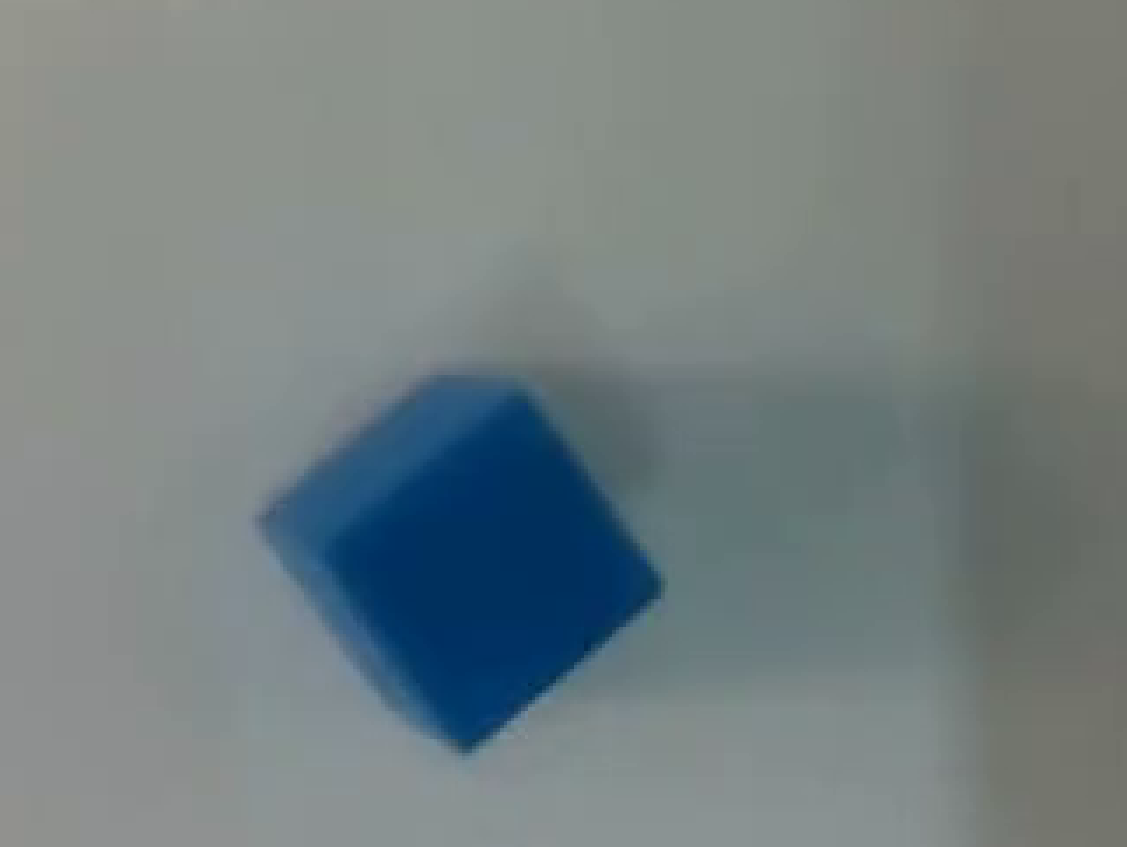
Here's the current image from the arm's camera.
how wide the small blue block is? -> Approximately 3.3 cm.
What distance separates the small blue block from the camera? -> Approximately 23.6 cm.
